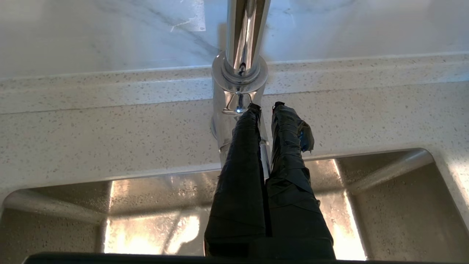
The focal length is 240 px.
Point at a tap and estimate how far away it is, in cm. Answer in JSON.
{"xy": [238, 65], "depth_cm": 16.5}
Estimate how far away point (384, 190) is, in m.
0.368
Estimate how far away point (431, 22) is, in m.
0.244
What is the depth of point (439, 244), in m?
0.291
